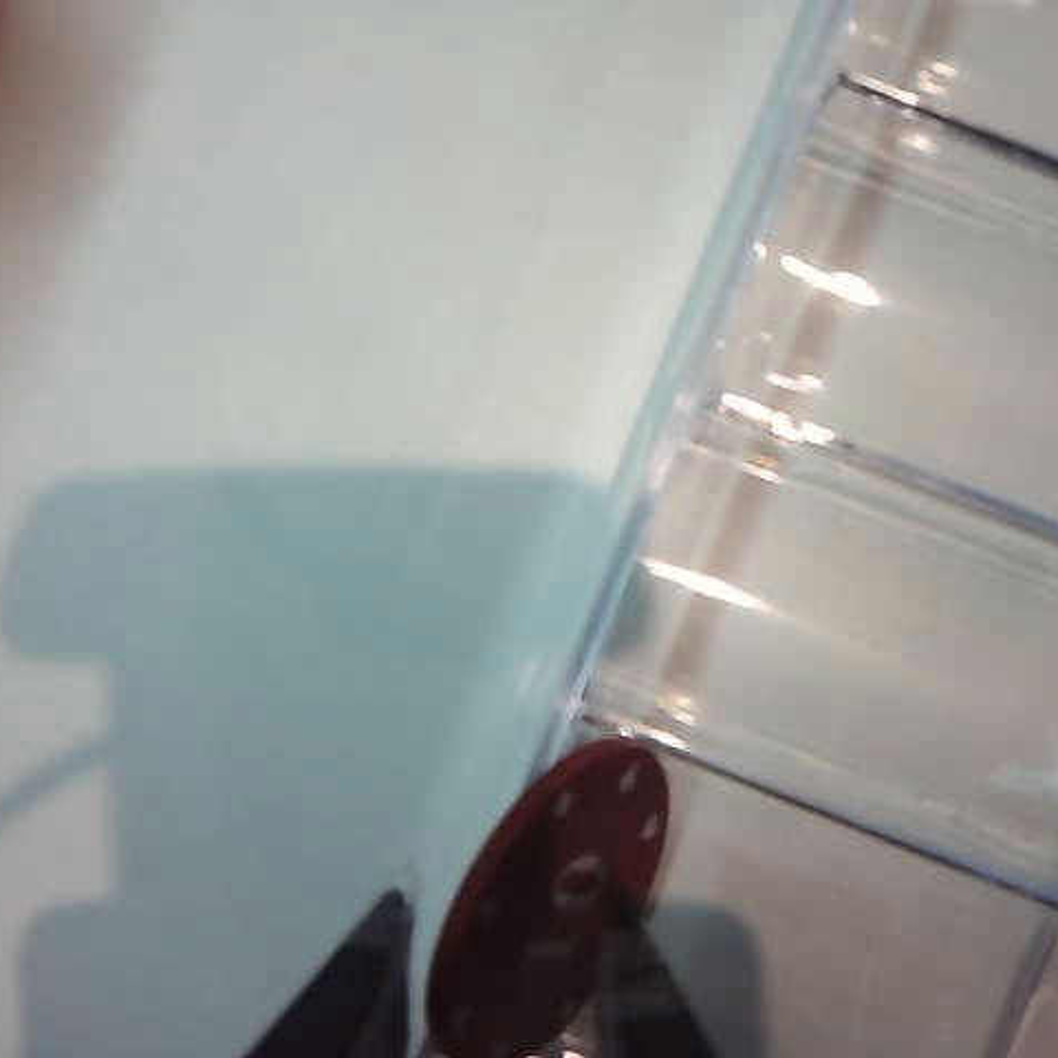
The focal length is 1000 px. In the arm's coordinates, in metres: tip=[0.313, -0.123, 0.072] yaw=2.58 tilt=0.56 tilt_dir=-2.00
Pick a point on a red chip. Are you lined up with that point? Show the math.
Red chip: at (571, 858)
Spot straight below the gripper: (508, 925)
Offset right in the picture ≈ 0.005 m
Offset up in the picture ≈ 0.005 m
Picture right, in the arm's axes = (cos(yaw), sin(yaw)) = (cos(2.58), sin(2.58)) = (-0.846, 0.533)
Picture up, in the arm's axes = (-sin(yaw), cos(yaw)) = (-0.533, -0.846)
Move = offset right × picture right + offset up × picture up = 0.005 × (-0.846, 0.533) + 0.005 × (-0.533, -0.846) = (-0.007, -0.002) m
Goal = tip + move = (0.313, -0.123) + (-0.007, -0.002) = (0.306, -0.125) m
Length of the move = √((-0.007)² + (-0.002)²) = 0.007 m
Lined up (within 0.02 m)? 0.007 < 0.02, so yes
